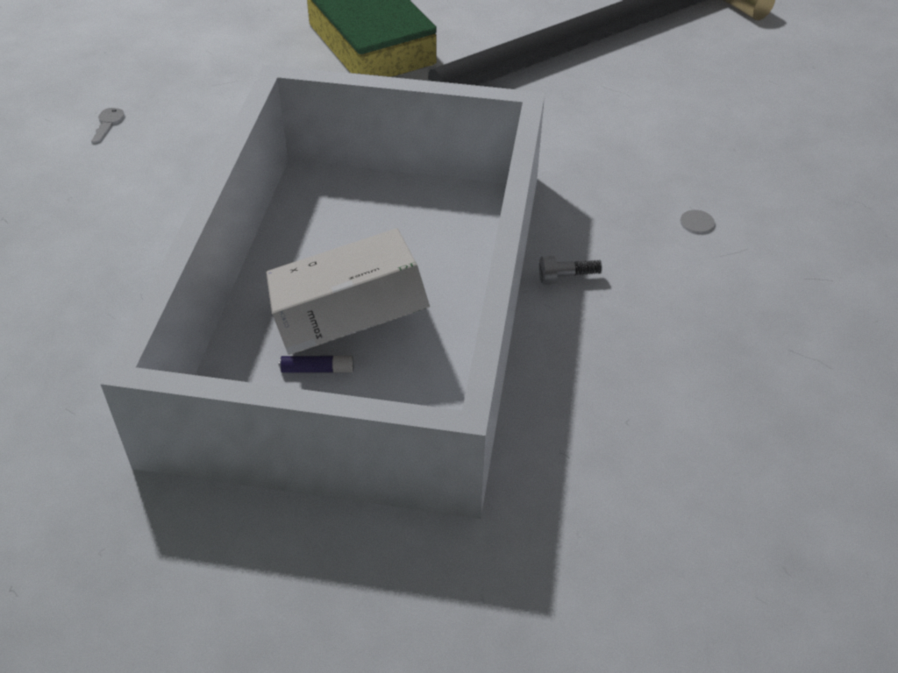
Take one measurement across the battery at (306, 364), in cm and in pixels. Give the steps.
Actual size ~ 4.5 cm
Endpoints: (278, 364), (352, 364)
Size in the image = 352 - 278 = 74 px
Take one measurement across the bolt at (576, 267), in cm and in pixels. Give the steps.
Actual size ~ 4.3 cm
Endpoints: (540, 270), (602, 265)
Size in the image = sqrt((602 - 540)**2 + (270 - 265)**2) = 62 px
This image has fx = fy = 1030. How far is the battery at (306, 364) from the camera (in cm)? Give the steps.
Depth = focal length * actual size / size in the image = 1030 * 4.5 / 74 = 62.6 cm
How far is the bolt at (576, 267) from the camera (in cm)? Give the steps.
Depth = focal length * actual size / size in the image = 1030 * 4.3 / 62 = 71.4 cm
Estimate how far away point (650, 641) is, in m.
0.52
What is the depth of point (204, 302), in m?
0.63
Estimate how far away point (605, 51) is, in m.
0.89
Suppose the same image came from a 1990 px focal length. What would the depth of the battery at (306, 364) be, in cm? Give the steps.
Depth = focal length * actual size / size in the image = 1990 * 4.5 / 74 = 121.0 cm
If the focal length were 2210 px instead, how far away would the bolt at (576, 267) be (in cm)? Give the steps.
Depth = focal length * actual size / size in the image = 2210 * 4.3 / 62 = 153.3 cm
